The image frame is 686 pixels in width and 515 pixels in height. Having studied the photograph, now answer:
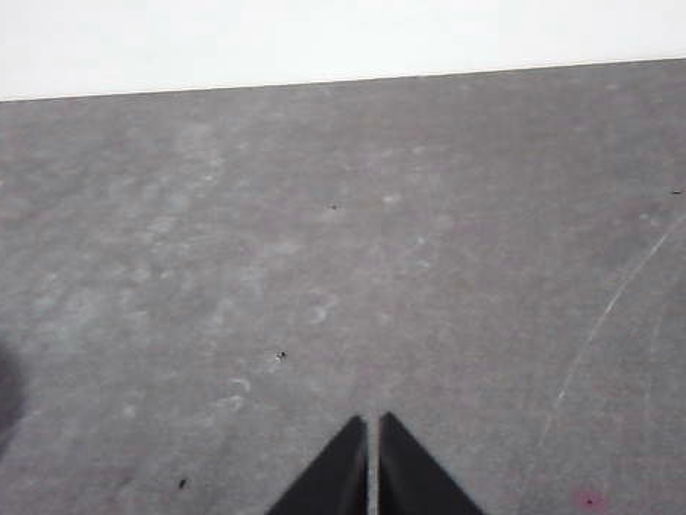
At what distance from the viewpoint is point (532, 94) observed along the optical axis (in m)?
0.615

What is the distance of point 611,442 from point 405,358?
0.328 ft

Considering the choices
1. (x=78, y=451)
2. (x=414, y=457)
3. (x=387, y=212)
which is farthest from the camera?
(x=387, y=212)

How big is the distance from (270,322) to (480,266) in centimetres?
12.5

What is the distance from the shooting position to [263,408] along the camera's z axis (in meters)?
0.298

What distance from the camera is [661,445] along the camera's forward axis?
25.7cm

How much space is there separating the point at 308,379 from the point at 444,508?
0.756ft

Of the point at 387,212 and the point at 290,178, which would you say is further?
the point at 290,178

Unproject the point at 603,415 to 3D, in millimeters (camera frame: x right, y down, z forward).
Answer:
(110, 67, 273)

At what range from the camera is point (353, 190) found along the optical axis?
1.590 ft

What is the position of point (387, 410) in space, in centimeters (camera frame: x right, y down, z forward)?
(2.0, 6.8, 28.9)

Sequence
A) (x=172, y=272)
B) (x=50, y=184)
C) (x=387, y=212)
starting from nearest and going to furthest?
(x=172, y=272)
(x=387, y=212)
(x=50, y=184)

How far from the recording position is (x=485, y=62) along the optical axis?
679 mm

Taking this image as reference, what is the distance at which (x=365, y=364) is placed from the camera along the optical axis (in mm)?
317

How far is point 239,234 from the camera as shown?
44.5 centimetres

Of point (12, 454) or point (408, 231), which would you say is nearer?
point (12, 454)

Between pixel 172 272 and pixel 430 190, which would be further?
pixel 430 190

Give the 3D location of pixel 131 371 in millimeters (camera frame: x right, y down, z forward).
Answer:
(-105, 57, 332)

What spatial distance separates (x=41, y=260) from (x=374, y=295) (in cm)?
22.9

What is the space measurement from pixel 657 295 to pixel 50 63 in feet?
2.161

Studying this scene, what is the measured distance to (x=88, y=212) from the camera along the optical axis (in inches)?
19.64

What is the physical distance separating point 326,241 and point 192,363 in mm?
129

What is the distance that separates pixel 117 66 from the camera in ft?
2.379
